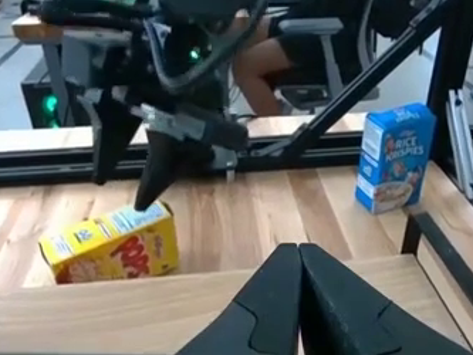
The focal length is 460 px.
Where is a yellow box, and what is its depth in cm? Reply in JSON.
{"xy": [120, 246], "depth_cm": 43.0}
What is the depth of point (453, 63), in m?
0.622
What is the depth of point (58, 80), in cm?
165.5
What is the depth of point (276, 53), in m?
1.749
